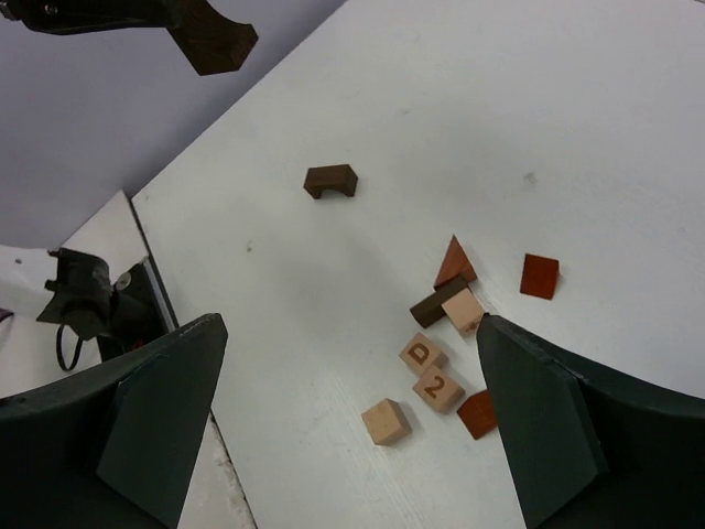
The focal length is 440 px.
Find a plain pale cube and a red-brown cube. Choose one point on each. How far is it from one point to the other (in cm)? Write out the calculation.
Plain pale cube: at (386, 422), depth ~ 38.3 cm
Red-brown cube: at (540, 276), depth ~ 39.2 cm
Offset in the image plane ~ 19.1 cm
Depth offset = 39.2 - 38.3 = 0.9 cm
Total distance = sqrt(offset in the image plane**2 + depth offset**2) = sqrt(19.1**2 + 0.9**2) = 19.1 cm
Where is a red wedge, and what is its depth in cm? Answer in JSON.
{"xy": [454, 262], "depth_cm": 41.8}
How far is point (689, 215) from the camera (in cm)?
37.5
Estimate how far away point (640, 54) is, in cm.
45.7
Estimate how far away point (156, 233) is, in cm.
68.7
